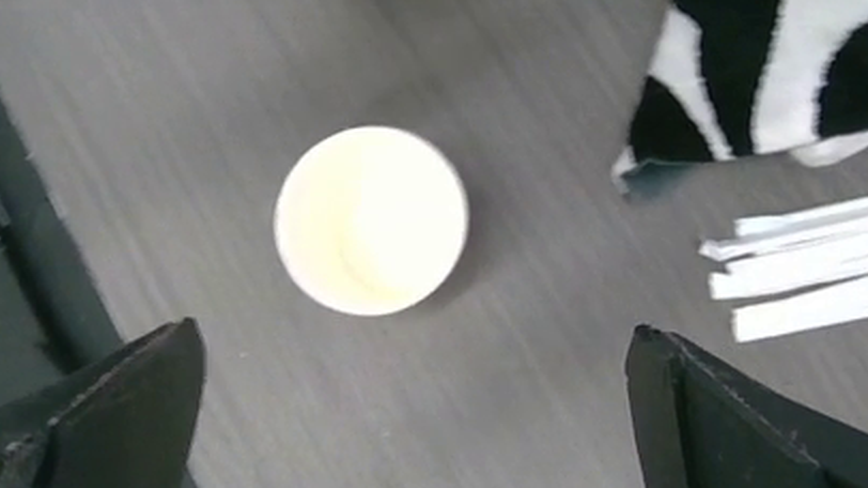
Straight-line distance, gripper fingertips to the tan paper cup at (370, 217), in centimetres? 33.3 centimetres.
